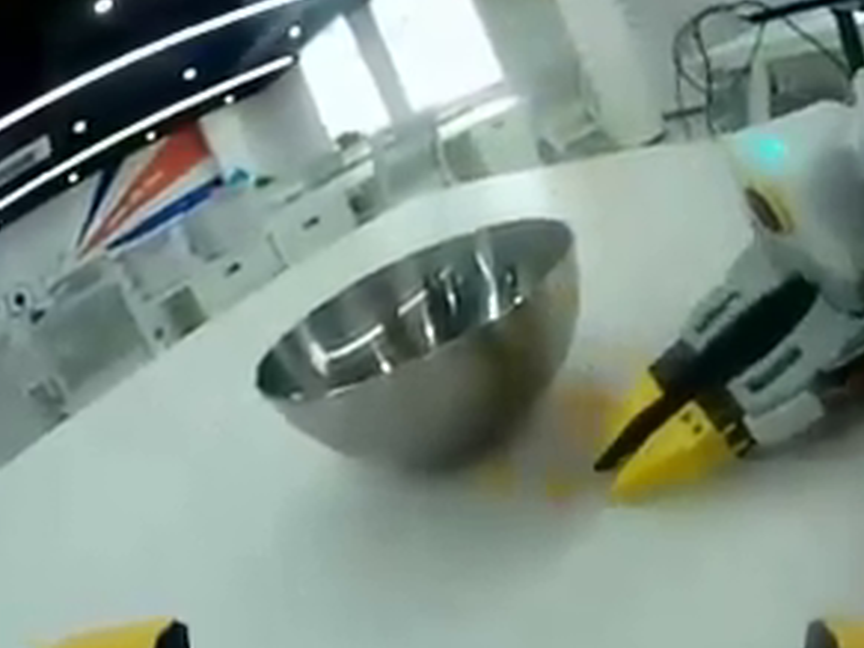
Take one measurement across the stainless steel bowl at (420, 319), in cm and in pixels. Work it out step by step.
Real span: about 14.7 cm
Opposite edges: (299, 423), (578, 292)
Span in pixels = sqrt((578 - 299)^2 + (423 - 292)^2) = 308 px
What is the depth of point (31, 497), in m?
0.64
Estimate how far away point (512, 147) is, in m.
3.19
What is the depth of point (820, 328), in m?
0.23
